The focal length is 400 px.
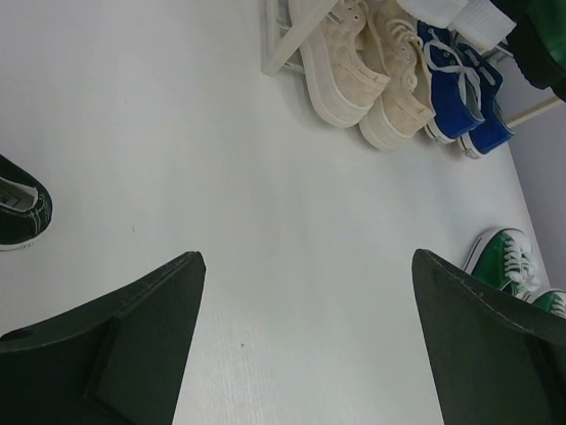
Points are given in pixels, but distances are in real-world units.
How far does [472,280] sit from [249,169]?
37.7cm

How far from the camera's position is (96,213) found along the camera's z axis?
37.1 centimetres

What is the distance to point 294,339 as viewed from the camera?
1.420ft

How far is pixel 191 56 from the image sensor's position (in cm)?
47.2

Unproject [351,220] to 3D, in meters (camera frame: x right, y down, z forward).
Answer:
(0.091, 0.011, 0.524)

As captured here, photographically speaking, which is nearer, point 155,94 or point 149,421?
point 149,421

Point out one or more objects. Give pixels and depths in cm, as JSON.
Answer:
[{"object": "desk", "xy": [227, 168], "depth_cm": 45.3}]

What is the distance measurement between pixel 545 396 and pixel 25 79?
0.443m

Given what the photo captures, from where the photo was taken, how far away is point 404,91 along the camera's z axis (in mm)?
507

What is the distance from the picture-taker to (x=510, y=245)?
62.2 centimetres

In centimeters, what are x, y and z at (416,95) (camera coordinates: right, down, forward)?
(18.8, -16.5, 55.2)

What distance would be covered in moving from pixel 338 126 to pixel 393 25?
0.173m

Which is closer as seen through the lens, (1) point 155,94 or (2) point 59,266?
(2) point 59,266

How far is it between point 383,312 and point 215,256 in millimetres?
233

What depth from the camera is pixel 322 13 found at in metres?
0.429

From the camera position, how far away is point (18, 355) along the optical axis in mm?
58

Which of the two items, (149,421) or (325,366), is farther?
(325,366)

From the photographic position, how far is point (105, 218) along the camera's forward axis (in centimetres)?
37.4
